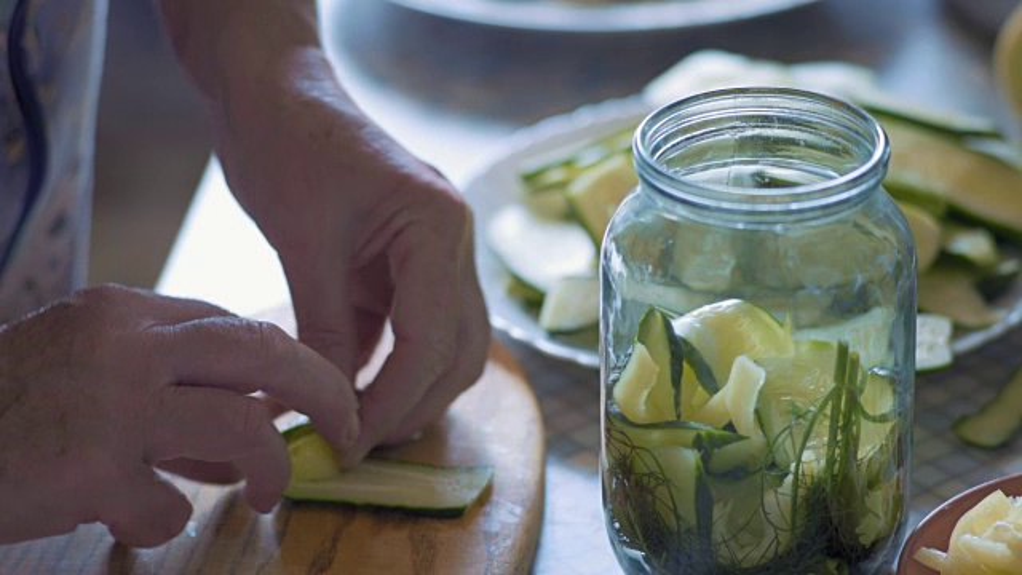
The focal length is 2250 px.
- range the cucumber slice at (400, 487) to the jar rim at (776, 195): 8.8 inches
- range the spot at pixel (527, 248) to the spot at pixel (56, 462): 12.2 inches
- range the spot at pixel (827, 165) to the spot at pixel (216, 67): 10.3 inches
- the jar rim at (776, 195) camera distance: 28.5 inches
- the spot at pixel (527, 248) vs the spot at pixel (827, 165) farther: the spot at pixel (527, 248)
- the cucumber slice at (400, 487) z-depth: 34.4 inches
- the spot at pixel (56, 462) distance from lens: 31.1 inches
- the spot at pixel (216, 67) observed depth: 35.7 inches
